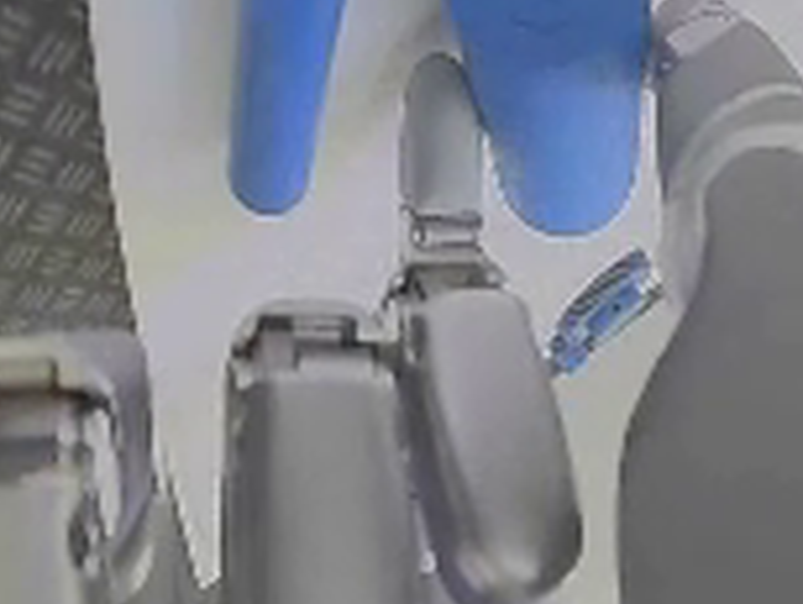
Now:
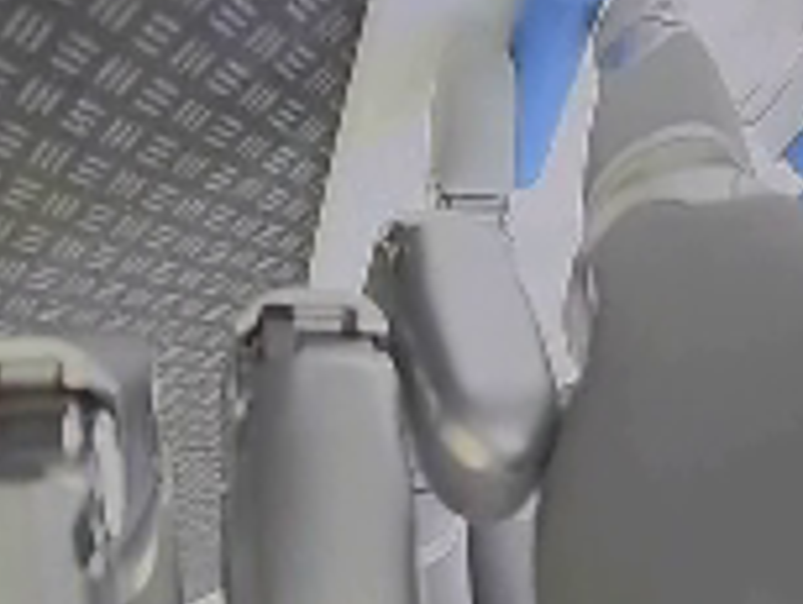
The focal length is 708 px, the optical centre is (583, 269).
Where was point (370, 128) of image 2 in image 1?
[143, 165]
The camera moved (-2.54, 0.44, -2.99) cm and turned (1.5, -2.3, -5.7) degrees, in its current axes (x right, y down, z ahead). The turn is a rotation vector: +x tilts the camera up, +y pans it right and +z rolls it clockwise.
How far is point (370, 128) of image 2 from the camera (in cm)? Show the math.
In image 1: (143, 165)
Lens distortion: too large to triangulate
Estimated depth ≈ 14.0 cm
